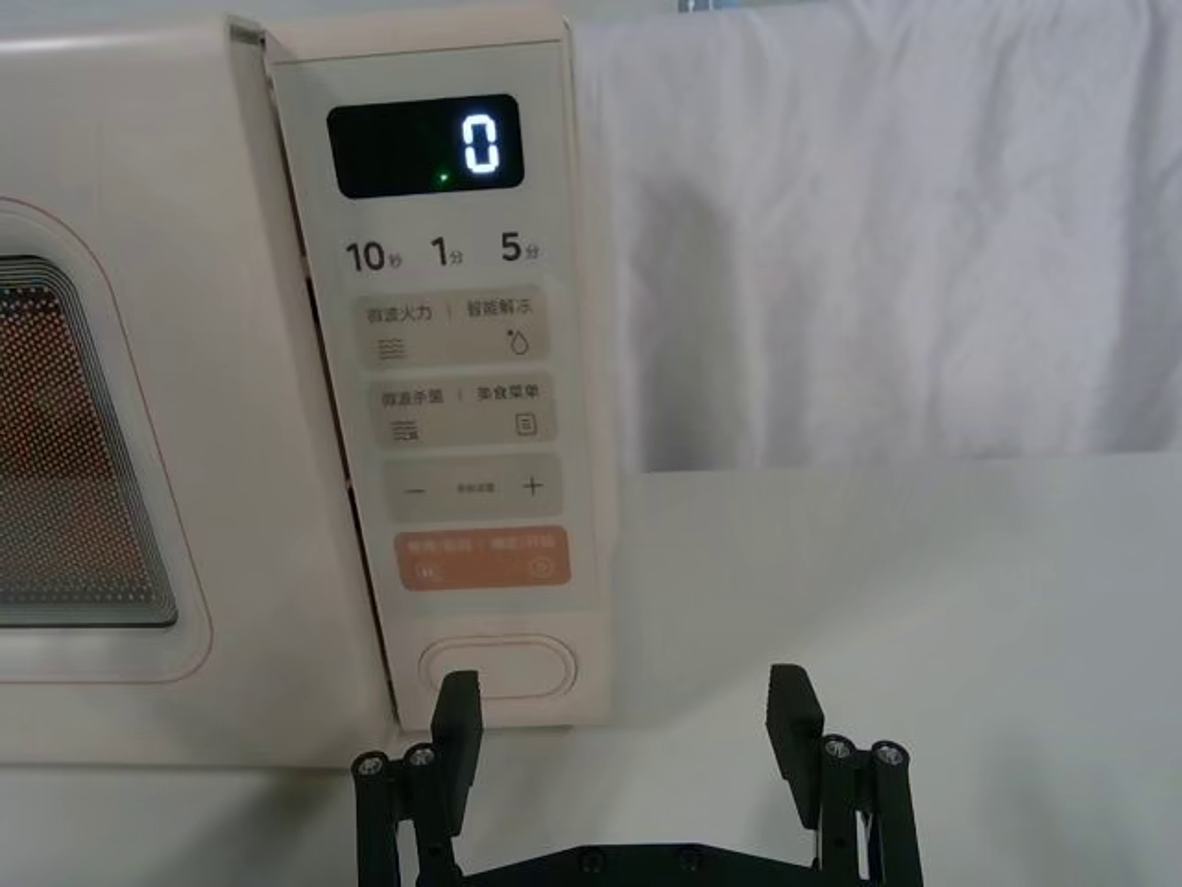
Estimate the distance from the camera to the control panel. Answer: Around 222 millimeters
Give me the longest visible dimension of the orange rectangular button. Answer: Around 58 millimeters
